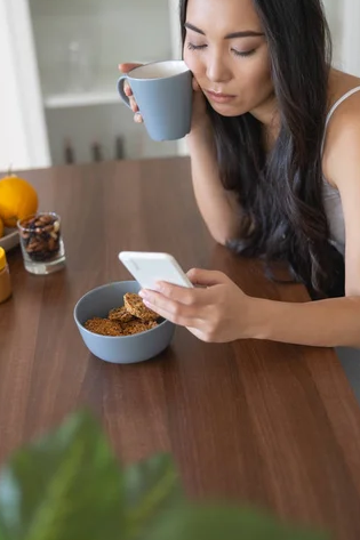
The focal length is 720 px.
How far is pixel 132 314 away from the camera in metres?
0.97

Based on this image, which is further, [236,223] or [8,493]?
[236,223]

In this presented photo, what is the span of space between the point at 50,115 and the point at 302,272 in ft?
6.47

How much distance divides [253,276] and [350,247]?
167 millimetres

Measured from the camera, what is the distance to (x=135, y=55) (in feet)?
9.46

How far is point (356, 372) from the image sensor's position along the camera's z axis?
1.12 meters

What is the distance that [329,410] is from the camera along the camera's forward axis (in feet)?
2.73

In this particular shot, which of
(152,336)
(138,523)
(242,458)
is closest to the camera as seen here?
(138,523)

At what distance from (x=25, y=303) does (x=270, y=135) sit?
1.77 feet

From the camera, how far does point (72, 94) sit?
278cm

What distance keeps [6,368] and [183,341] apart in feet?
0.77

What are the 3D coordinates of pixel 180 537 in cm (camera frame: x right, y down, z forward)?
(0, 12, 32)

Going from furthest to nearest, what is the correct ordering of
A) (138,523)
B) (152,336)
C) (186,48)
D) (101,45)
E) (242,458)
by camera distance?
(101,45)
(186,48)
(152,336)
(242,458)
(138,523)

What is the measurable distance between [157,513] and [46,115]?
8.77ft

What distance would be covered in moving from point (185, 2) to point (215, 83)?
0.15 metres

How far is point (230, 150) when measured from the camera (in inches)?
51.7

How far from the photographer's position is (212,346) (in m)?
0.96

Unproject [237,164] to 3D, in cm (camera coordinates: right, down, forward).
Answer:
(11, -19, 132)

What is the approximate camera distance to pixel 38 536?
0.35m

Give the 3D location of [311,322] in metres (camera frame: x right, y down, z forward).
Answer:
(0.17, 0.07, 0.94)

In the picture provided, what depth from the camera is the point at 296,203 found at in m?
1.19

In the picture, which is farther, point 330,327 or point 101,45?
point 101,45

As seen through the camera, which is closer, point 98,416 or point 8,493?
point 8,493
